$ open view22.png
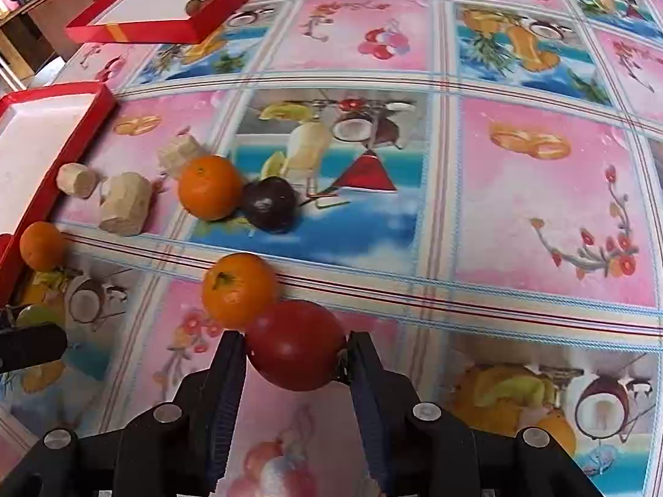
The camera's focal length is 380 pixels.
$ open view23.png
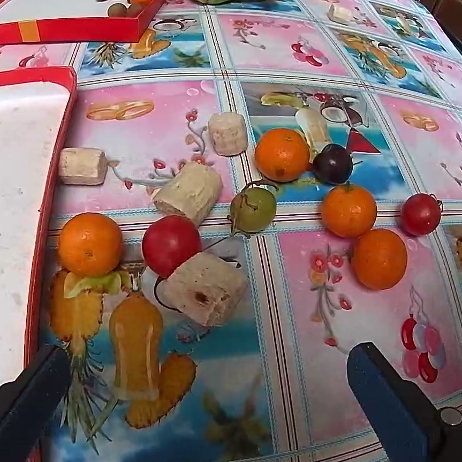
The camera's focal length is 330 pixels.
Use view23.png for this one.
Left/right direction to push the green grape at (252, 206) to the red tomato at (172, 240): left.
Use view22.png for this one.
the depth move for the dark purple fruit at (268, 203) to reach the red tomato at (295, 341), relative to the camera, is closer
